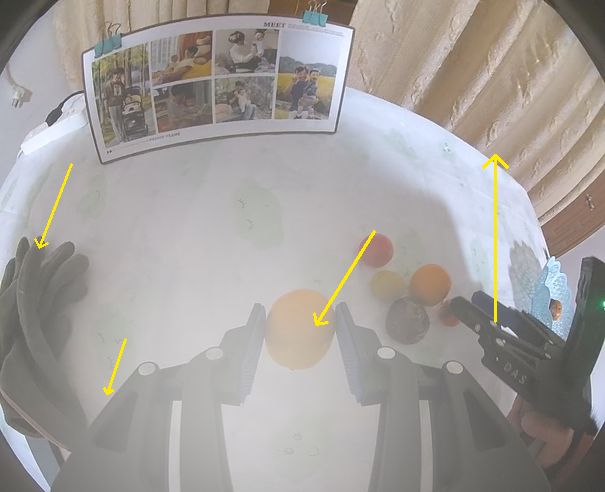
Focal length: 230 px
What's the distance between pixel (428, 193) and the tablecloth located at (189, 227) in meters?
0.275

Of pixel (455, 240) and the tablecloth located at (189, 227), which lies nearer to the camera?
tablecloth located at (189, 227)

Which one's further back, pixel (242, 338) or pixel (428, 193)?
pixel (428, 193)

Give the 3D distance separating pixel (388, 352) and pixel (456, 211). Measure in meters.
0.271

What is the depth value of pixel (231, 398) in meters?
0.063

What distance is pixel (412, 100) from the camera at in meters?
0.419

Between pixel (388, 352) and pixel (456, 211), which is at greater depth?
pixel (456, 211)

